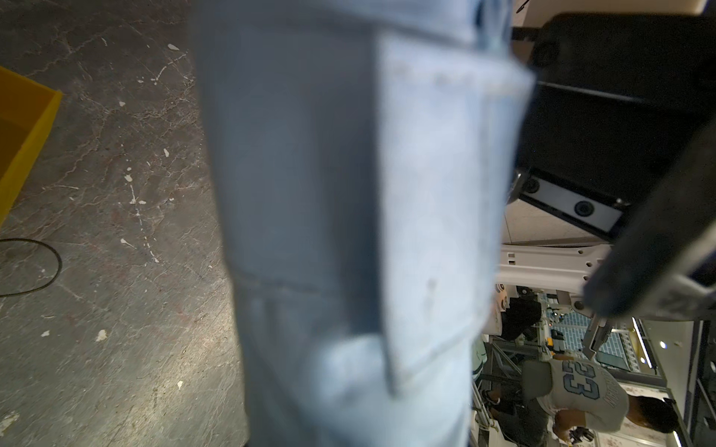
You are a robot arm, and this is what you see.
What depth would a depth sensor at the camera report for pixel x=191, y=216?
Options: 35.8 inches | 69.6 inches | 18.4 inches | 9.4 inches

9.4 inches

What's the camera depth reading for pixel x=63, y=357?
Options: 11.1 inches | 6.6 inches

6.6 inches

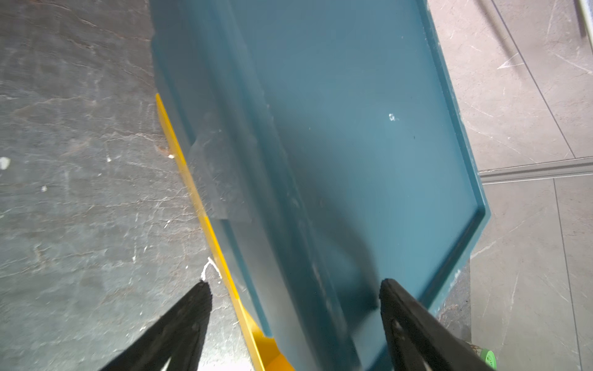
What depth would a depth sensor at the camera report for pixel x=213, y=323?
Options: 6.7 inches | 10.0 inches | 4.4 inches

10.0 inches

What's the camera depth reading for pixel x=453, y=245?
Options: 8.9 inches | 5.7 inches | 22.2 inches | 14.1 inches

5.7 inches

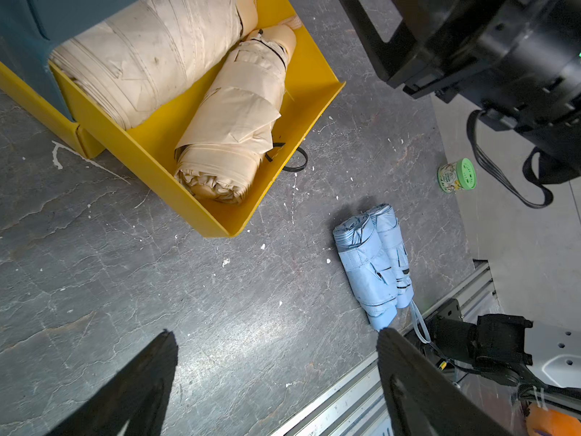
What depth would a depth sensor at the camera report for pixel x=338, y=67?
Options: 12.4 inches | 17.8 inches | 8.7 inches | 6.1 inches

17.8 inches

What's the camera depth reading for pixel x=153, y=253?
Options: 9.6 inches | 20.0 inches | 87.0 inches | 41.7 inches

9.6 inches

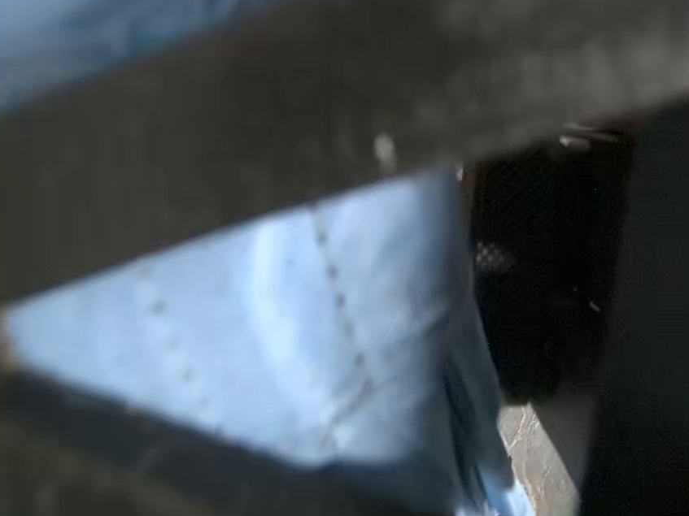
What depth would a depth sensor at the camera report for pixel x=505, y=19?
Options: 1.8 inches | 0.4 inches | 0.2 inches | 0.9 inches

0.9 inches

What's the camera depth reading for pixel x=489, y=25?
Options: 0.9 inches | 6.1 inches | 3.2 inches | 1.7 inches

0.9 inches

